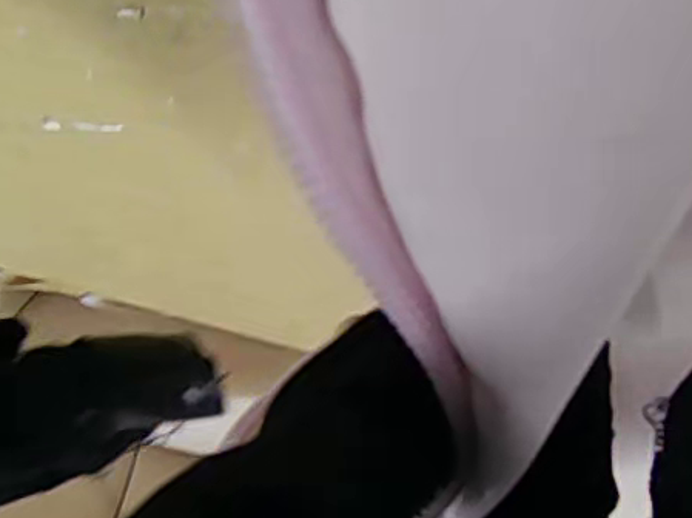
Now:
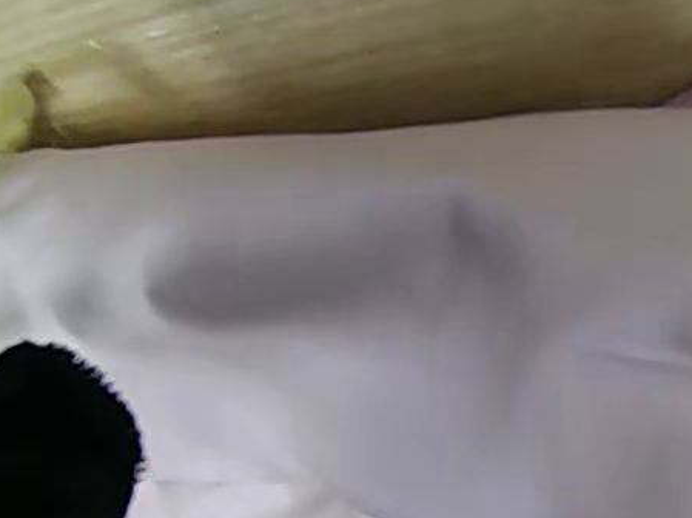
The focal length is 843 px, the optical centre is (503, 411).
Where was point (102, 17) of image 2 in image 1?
out of view
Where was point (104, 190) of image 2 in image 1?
out of view
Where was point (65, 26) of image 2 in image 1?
out of view
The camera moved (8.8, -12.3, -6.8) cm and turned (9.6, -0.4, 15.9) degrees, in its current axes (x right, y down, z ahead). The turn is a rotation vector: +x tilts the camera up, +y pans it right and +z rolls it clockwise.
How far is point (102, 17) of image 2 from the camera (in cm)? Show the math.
In image 1: out of view, so can't triangulate
Depth ≈ 14.3 cm
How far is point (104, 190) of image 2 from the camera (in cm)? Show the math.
In image 1: out of view, so can't triangulate
Depth ≈ 13.8 cm
